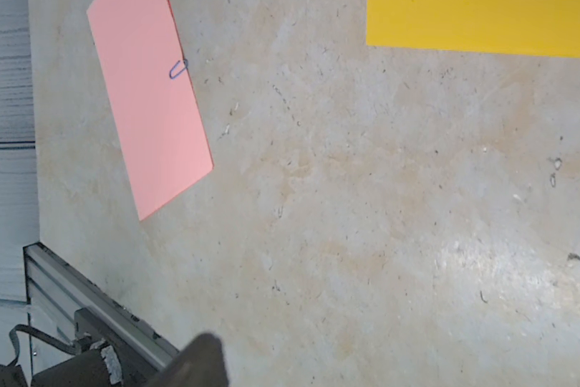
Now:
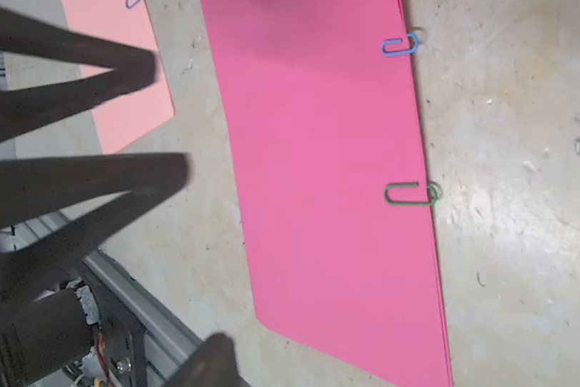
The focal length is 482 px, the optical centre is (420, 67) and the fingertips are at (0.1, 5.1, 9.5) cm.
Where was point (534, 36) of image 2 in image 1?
[516, 98]
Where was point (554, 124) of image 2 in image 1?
[534, 164]
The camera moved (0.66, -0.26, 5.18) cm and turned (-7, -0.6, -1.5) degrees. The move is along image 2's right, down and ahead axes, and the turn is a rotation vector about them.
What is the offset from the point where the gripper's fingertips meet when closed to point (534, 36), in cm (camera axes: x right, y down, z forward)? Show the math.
Same point in image 1: (516, 98)
Lens distortion: small
Corrected for the turn = (516, 98) rotated by (7, 0.6, 1.5) degrees = (521, 42)
Shift in x = 521 - 534 = -13 px
Pixels from centre = 521 - 420 = 101 px
Depth = (focal length · move right - pixels from centre · move ahead) / shift = (482 · 0.66 - 101 · 5.18) / (-13) = (318.12 - 523.18) / (-13) = -205.06 / (-13) = 15.8 cm
Right of the camera = (x - centre x) · depth / focal length = (534 - 420) · 15.8 / 482 = 3.7 cm
Down from the camera = (y - centre y) · depth / focal length = (36 - 67) · 15.8 / 482 = -1.0 cm
Offset = (right, down, depth) - fingertips = (3.7, -1.0, 15.8) - (0.1, 5.1, 9.5) = (3.6, -6.1, 6.3) cm
Would the fingertips close on that exact spot? no
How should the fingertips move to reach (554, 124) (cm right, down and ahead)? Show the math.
Same point in image 1: (534, 164)
Lens distortion: small
Corrected for the turn = (534, 164) rotated by (7, 0.6, 1.5) degrees = (536, 107)
Shift in x = 536 - 554 = -18 px
Pixels from centre = 536 - 420 = 116 px
Depth = (focal length · move right - pixels from centre · move ahead) / shift = (482 · 0.66 - 116 · 5.18) / (-18) = (318.12 - 600.88) / (-18) = -282.76 / (-18) = 15.7 cm
Right of the camera ≈ 4.4 cm
Down from the camera ≈ 1.7 cm
Offset = (right, down, depth) - fingertips = (4.4, 1.7, 15.7) - (0.1, 5.1, 9.5) = (4.3, -3.4, 6.2) cm
Would the fingertips close on that exact spot? no
